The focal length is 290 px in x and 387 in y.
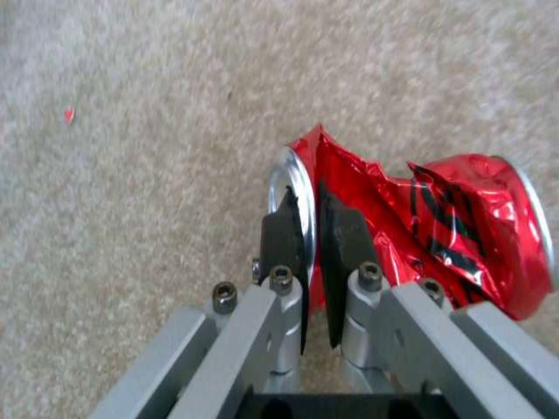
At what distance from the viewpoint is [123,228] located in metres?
0.17

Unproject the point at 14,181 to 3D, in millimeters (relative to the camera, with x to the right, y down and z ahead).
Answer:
(-180, -16, 191)

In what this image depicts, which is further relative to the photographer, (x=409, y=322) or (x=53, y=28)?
(x=53, y=28)

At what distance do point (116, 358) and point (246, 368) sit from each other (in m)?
0.12

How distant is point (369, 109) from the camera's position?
181 millimetres

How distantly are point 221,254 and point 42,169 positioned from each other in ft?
0.45

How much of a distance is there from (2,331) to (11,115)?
120 mm

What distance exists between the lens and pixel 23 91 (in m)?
0.21

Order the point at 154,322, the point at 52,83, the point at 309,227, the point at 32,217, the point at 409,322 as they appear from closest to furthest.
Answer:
the point at 409,322 → the point at 309,227 → the point at 154,322 → the point at 32,217 → the point at 52,83

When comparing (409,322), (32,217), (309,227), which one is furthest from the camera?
(32,217)

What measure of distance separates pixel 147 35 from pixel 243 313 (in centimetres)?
21.0

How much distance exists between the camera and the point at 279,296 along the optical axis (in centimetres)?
8.7

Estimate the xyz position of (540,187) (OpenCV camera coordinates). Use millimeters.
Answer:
(145, -10, 157)

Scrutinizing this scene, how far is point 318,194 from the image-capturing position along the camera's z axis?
0.12 meters

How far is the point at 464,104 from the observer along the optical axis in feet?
0.58

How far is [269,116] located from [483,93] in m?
0.14

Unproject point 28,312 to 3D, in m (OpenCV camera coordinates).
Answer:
(-0.146, 0.044, 0.164)

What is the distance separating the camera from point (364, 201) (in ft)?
0.46

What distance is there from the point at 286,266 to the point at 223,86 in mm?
138

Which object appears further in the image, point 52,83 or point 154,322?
point 52,83

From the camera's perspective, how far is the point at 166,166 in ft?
0.60

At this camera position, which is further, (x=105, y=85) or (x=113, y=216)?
(x=105, y=85)

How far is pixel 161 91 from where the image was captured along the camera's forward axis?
0.660 ft
